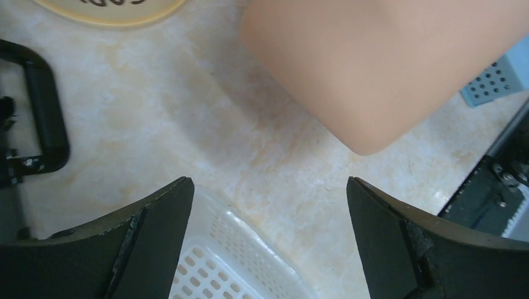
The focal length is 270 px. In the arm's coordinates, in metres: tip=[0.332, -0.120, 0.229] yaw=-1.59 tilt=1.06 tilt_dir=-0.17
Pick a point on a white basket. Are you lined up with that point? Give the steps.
White basket: pixel (232, 268)
Where the gripper would land, going straight down: (227, 190)
Error right in the image: about -0.004 m
Error up in the image: about -0.072 m
Image right, in the arm's axes = (cos(yaw), sin(yaw)) = (cos(-1.59), sin(-1.59)) = (-0.019, -1.000)
Image up, in the arm's axes = (-sin(yaw), cos(yaw)) = (1.000, -0.019)
Move = error right * image right + error up * image up = -0.004 * (-0.019, -1.000) + (-0.072) * (1.000, -0.019) = (-0.072, 0.005) m
Target = tip + move = (0.332, -0.120) + (-0.072, 0.005) = (0.260, -0.115) m
Distance to move = sqrt((-0.072)^2 + 0.005^2) = 0.072 m
Lined up (within 0.02 m)? 0.072 >= 0.02, so no
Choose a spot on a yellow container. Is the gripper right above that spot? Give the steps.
Yellow container: pixel (118, 14)
Where the gripper would land, going straight down: (227, 190)
Error right in the image: about -0.136 m
Error up in the image: about 0.197 m
Image right, in the arm's axes = (cos(yaw), sin(yaw)) = (cos(-1.59), sin(-1.59)) = (-0.019, -1.000)
Image up, in the arm's axes = (-sin(yaw), cos(yaw)) = (1.000, -0.019)
Move = error right * image right + error up * image up = -0.136 * (-0.019, -1.000) + 0.197 * (1.000, -0.019) = (0.200, 0.132) m
Target = tip + move = (0.332, -0.120) + (0.200, 0.132) = (0.532, 0.012) m
Distance to move = sqrt(0.200^2 + 0.132^2) = 0.240 m
Lined up (within 0.02 m)? 0.240 >= 0.02, so no
